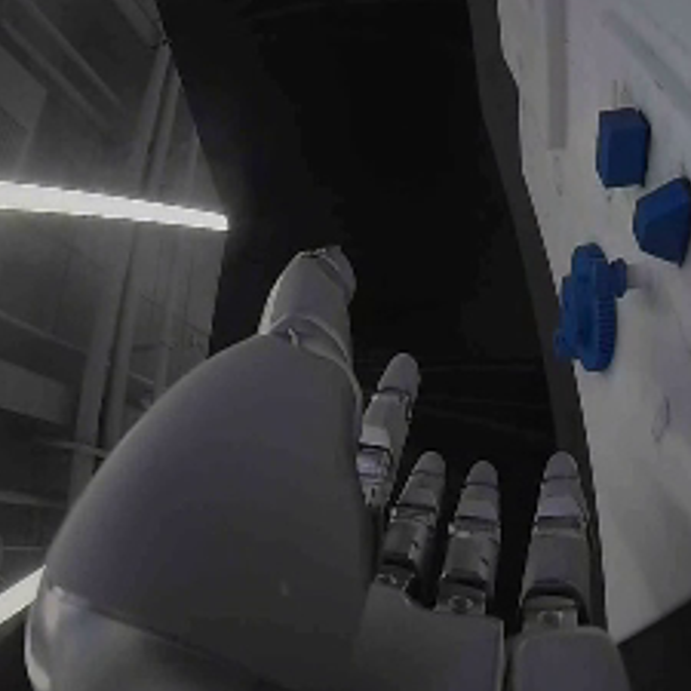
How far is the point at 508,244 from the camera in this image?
1187mm

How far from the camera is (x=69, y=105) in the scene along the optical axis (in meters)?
2.063

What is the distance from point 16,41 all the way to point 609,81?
9.184 ft

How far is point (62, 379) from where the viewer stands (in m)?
2.035

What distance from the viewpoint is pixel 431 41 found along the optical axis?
3.434 feet

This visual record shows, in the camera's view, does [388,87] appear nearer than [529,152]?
No

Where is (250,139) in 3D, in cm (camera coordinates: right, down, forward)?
(-33.3, -59.7, 139.8)

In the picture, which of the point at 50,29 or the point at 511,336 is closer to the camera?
the point at 511,336

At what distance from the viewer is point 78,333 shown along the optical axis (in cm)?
213.3

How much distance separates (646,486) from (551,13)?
20.1 centimetres

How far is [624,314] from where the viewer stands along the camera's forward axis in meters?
0.182

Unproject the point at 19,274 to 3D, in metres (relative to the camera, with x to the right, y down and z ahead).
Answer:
(-1.760, -0.303, 1.795)

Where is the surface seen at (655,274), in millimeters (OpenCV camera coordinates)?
(128, -22, 146)

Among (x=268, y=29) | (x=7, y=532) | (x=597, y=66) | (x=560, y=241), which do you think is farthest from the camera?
(x=7, y=532)

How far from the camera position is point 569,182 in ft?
0.802

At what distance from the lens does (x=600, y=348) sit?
19.9cm

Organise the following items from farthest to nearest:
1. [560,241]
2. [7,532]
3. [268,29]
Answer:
[7,532] > [268,29] > [560,241]

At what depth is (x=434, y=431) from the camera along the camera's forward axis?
1171 millimetres

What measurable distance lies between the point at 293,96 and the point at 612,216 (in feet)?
4.148

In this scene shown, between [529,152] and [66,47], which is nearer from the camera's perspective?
[529,152]

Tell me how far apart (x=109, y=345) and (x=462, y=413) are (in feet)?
6.104

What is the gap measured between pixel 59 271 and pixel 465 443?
2238mm

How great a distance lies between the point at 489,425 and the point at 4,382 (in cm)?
215.6
